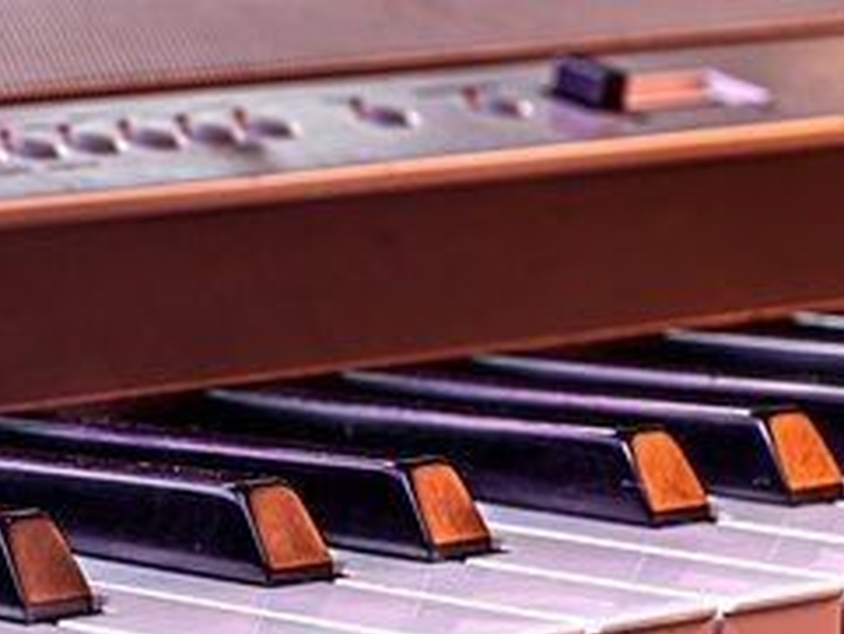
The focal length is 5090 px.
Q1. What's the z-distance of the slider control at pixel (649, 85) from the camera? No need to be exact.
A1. Approx. 80 centimeters

